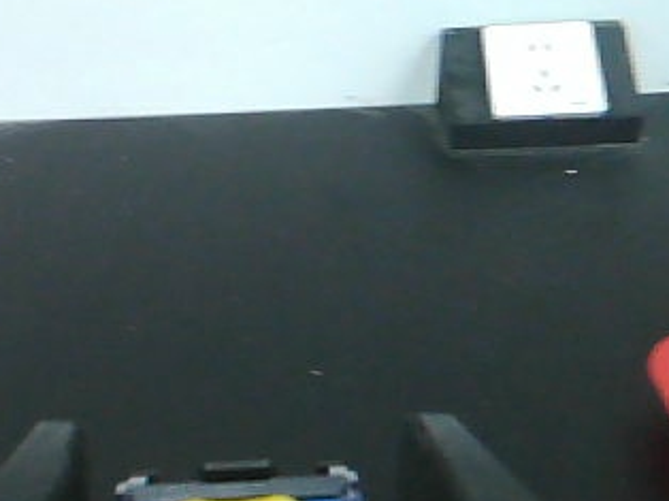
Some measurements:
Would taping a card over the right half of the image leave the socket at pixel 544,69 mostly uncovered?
No.
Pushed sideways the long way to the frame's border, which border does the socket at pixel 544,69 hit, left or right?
Left.
